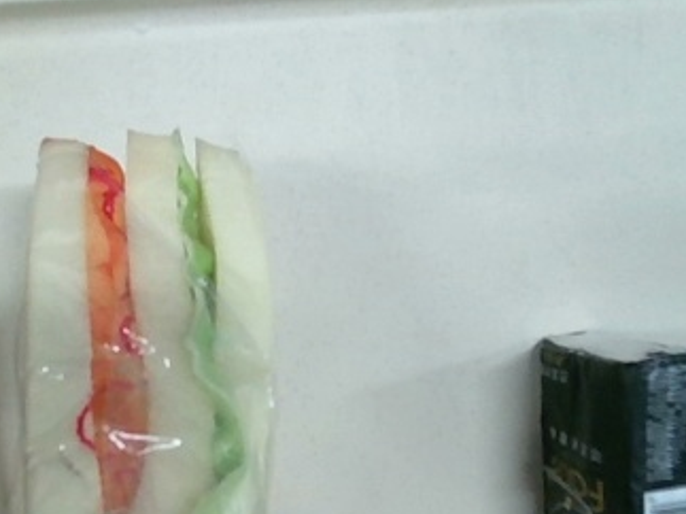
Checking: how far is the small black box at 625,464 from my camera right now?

About 24.5 centimeters.

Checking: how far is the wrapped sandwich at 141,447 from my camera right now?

About 13.2 centimeters.

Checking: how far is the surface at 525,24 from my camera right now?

About 29.1 centimeters.

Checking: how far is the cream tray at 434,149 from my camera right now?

About 28.1 centimeters.

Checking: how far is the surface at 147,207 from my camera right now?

About 16.0 centimeters.

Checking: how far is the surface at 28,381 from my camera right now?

About 13.6 centimeters.

